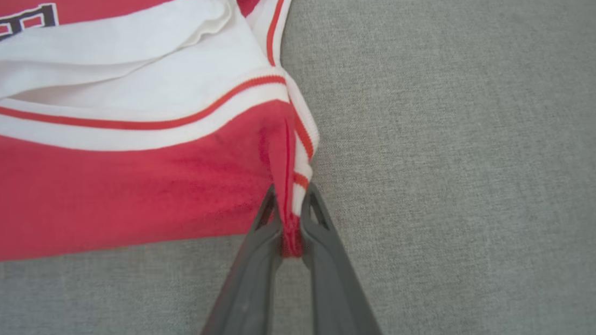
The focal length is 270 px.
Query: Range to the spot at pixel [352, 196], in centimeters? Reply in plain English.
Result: The estimated depth of the spot at pixel [352, 196] from the camera is 13 centimeters.
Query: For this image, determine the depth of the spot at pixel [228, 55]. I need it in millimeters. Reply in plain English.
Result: The camera is separated from the spot at pixel [228, 55] by 132 millimeters.
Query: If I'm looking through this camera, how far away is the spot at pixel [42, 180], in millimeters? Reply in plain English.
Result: The range from the camera to the spot at pixel [42, 180] is 123 millimeters.
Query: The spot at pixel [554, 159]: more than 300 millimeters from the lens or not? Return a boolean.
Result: False
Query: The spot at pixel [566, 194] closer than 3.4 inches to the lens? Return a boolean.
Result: False
